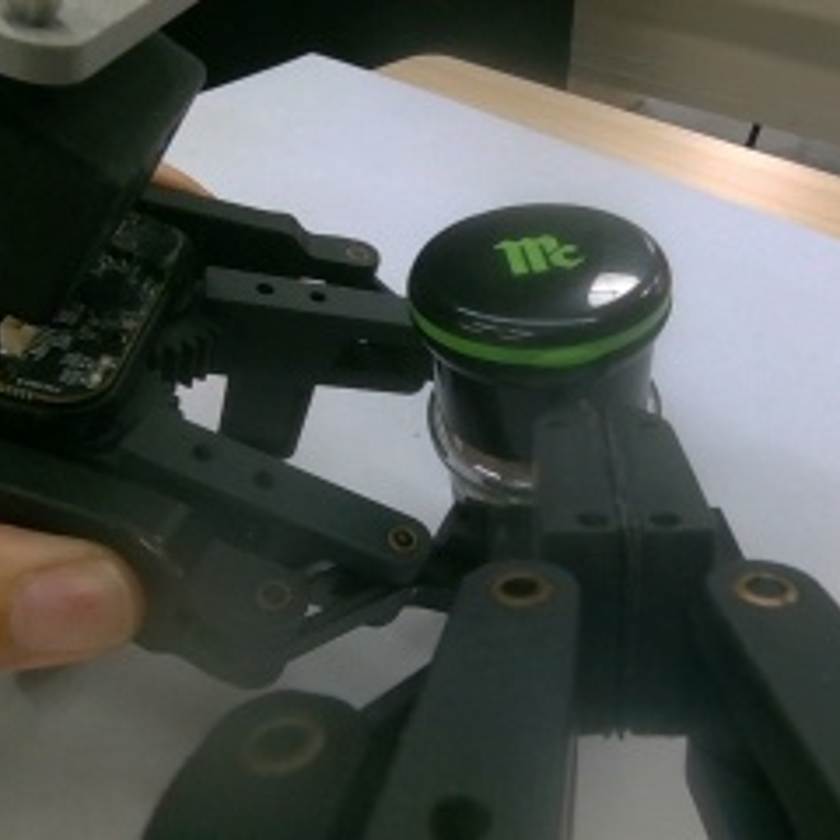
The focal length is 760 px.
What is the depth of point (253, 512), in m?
0.094
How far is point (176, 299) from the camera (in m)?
0.122
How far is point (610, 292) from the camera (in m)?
0.113
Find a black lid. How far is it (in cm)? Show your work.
Location: (540, 285)
Opposite edges: (411, 287), (670, 287)
Apparent span = 670 - 411 = 259 px
Physical span ~ 4.0 cm
Depth = focal length * physical span / apparent span = 760 * 4.0 / 259 = 11.7 cm
